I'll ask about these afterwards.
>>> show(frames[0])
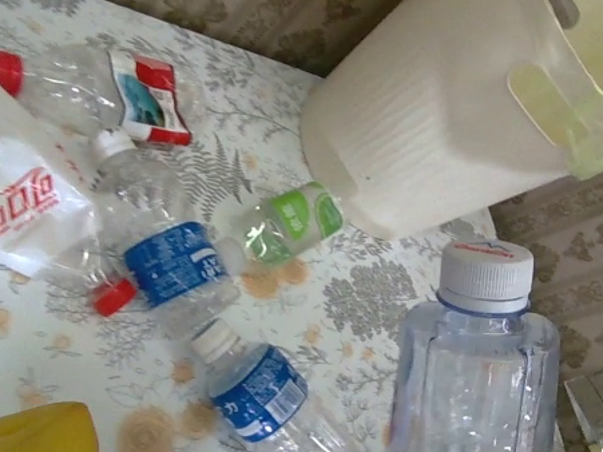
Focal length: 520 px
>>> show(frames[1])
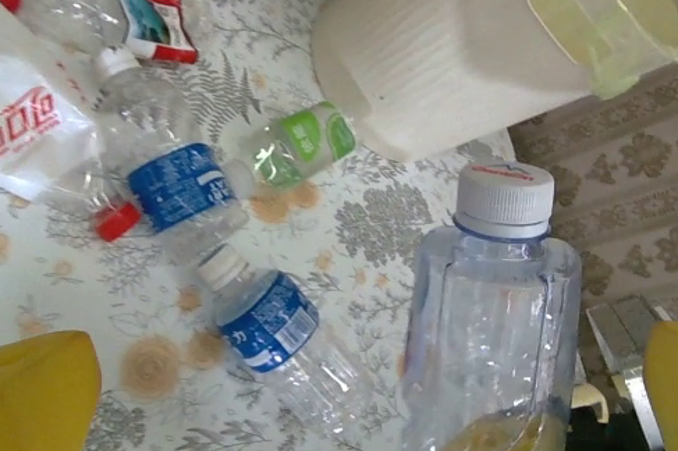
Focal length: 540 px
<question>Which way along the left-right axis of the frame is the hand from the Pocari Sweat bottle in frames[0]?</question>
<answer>right</answer>
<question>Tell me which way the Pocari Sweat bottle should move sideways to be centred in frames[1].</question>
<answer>right</answer>
